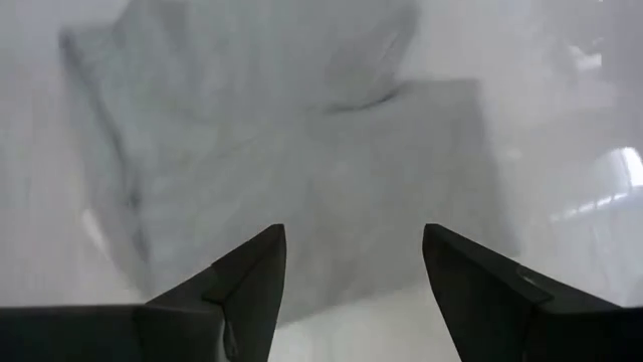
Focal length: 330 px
What's the range from the camera to the spot at (207, 129), in centimetres? Round it. Say it as you would aloud. -> Twenty centimetres.
Measure how far the spot at (74, 287) and the spot at (35, 14) are from each other. In centimetres, please. Round it. Say it as you would aloud. -> Eighteen centimetres.
What's the depth to the spot at (136, 273), in centimetres? Round it. Say it as you would aloud. -> Nineteen centimetres.
How far does the camera sit from the spot at (71, 51), in centimetres? Round it. Say it as you would aloud. -> Twenty-one centimetres.
Looking from the camera, how much further away is the spot at (74, 287) than the spot at (183, 331), in centimetres? Round it. Say it as you would aloud. -> Fourteen centimetres.
The spot at (35, 14) is less than 14 centimetres from camera, true? -> No.
